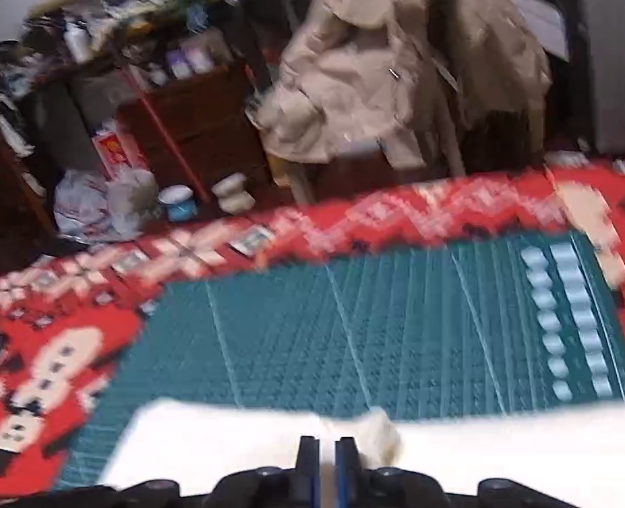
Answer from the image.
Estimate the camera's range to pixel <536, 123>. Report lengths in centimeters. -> 140.8
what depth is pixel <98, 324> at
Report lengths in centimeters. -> 37.4
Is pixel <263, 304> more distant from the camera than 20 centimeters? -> Yes.
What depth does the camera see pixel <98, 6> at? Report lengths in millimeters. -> 1721
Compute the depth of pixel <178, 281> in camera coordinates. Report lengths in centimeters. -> 38.0
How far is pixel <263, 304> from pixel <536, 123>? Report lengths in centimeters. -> 137.9
